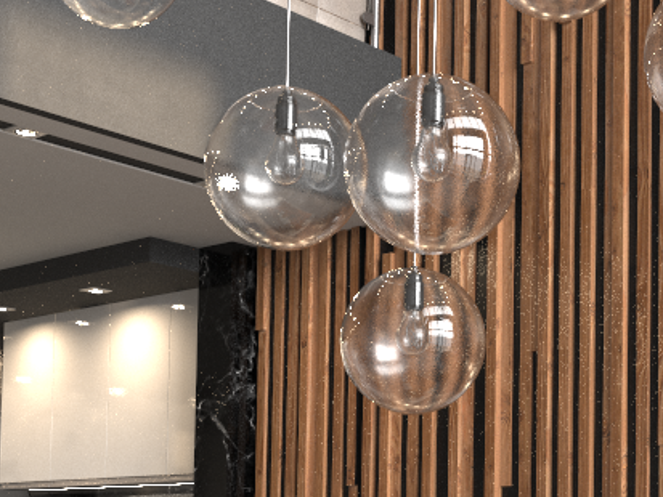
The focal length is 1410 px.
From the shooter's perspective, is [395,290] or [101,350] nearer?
[395,290]

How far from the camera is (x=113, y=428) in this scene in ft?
21.1

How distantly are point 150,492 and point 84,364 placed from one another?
71 centimetres

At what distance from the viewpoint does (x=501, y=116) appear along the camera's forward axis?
1891 mm

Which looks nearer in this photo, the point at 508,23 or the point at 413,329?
the point at 413,329

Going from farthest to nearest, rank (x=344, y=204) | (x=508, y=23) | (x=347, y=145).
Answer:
(x=508, y=23)
(x=344, y=204)
(x=347, y=145)

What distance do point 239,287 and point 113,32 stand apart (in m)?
1.53

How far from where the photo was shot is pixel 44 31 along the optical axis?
4268 millimetres

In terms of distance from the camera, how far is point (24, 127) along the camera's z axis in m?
4.39

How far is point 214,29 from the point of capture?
475cm

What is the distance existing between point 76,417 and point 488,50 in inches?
108

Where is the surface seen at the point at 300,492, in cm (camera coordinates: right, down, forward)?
(-12, 94, 537)

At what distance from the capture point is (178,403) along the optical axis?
6123mm

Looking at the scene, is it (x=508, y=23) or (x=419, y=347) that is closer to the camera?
(x=419, y=347)

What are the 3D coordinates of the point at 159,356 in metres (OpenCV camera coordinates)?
(-0.75, 0.48, 6.27)

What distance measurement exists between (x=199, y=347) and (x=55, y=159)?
1.31 meters

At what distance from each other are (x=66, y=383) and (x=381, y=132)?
16.7 feet

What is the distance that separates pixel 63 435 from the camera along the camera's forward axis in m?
6.68

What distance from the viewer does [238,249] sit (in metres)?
5.75

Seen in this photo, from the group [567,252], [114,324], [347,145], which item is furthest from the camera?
[114,324]

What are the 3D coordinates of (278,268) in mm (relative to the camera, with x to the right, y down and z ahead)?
(-209, 86, 5707)

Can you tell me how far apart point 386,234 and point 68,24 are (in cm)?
264

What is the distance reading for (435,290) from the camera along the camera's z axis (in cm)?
223
